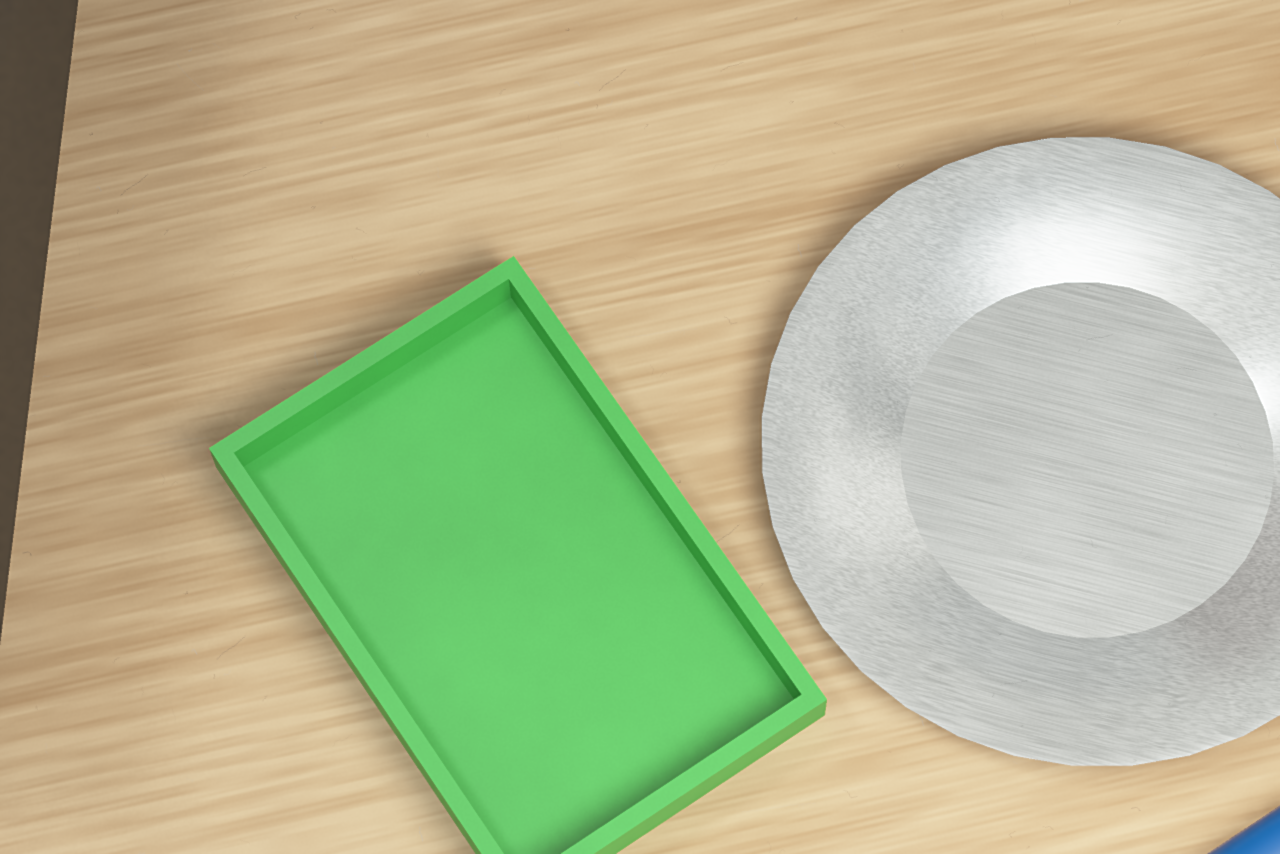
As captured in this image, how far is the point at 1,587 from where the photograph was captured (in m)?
1.322

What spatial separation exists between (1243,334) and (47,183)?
0.391 m

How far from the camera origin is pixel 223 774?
1313 mm

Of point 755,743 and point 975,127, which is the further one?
point 975,127

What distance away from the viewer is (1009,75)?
1383 millimetres

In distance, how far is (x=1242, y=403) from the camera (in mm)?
1343

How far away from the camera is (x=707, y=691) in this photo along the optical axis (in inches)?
51.84

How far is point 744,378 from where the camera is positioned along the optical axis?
135.1 centimetres

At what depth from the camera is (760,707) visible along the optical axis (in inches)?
51.77

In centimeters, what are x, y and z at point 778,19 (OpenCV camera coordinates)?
(4.6, -13.6, 139.0)

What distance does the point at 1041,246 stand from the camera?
1.355 meters

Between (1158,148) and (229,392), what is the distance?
31.1cm

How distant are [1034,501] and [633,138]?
18.0cm

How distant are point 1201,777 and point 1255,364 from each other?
137 millimetres

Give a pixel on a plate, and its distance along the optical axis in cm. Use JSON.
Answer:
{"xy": [1045, 450], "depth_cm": 133.9}

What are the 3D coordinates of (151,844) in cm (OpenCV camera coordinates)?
(-15.3, 13.1, 130.7)
